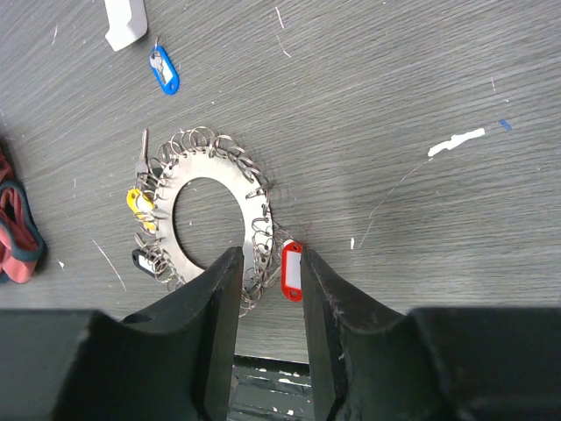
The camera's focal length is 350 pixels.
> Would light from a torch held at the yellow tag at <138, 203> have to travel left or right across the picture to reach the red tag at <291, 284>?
right
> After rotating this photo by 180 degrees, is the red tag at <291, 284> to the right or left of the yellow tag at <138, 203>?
left
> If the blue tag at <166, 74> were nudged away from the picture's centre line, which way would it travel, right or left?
left
